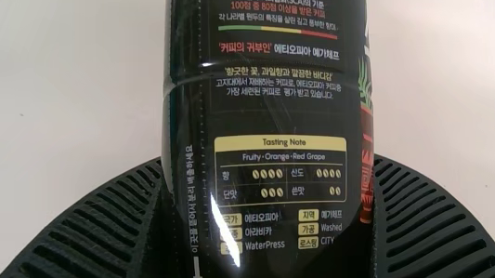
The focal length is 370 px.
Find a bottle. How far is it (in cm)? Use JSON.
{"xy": [267, 157], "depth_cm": 8.6}
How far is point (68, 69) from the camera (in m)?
0.253
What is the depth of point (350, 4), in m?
0.098
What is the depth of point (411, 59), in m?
0.253
